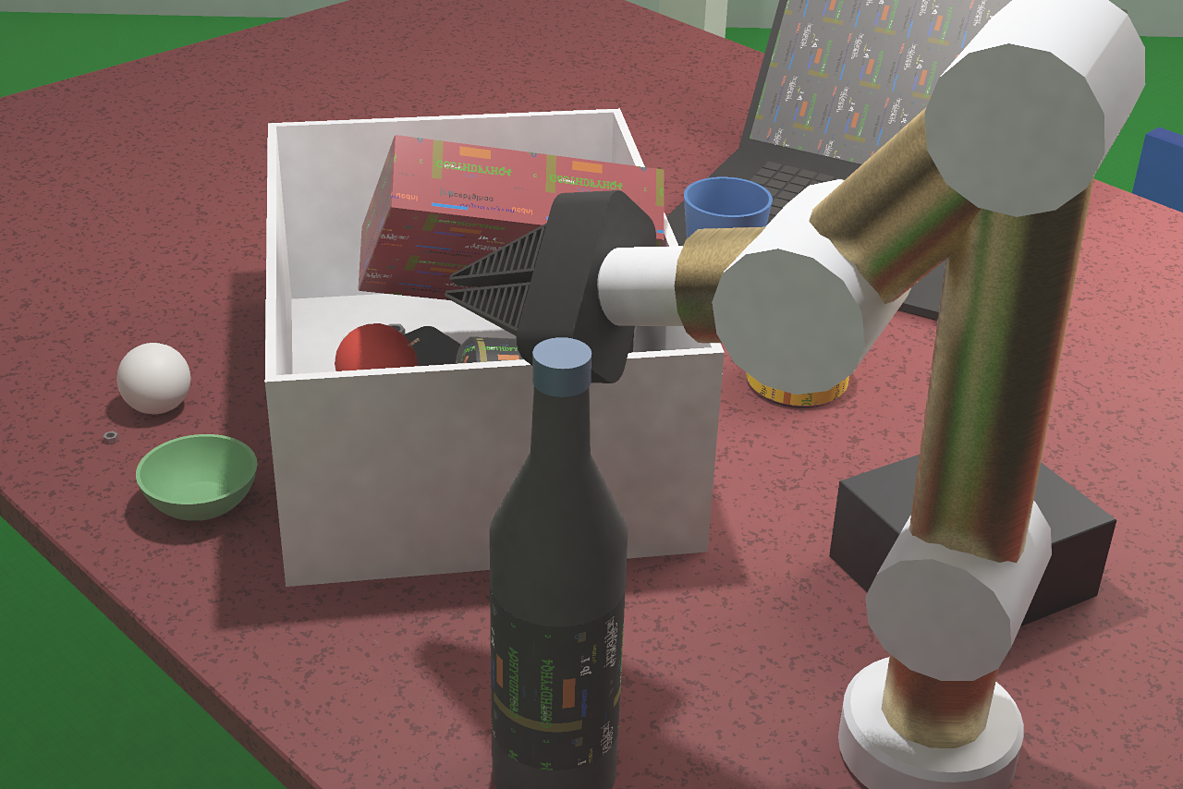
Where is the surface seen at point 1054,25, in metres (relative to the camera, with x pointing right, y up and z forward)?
(0.212, 0.169, 0.743)

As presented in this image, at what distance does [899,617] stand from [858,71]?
0.90 metres

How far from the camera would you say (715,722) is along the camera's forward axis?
1.03 metres

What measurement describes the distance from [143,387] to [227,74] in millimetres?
719

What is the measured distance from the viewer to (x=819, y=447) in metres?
1.28

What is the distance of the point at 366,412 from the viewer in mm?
1058

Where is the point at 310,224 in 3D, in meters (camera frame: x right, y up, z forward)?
(-0.245, 0.148, 1.411)

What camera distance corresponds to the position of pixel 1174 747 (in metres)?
1.02

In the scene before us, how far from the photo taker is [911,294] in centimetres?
146.7

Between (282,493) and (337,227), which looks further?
(337,227)

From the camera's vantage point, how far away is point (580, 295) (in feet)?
2.99

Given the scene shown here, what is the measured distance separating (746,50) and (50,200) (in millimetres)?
848

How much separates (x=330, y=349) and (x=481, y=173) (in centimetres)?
28.4

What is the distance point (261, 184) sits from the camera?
5.394ft

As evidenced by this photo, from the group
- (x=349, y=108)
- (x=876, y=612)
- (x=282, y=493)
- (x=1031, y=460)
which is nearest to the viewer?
(x=1031, y=460)

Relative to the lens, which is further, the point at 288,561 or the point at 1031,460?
the point at 288,561

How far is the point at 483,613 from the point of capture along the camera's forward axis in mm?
1109
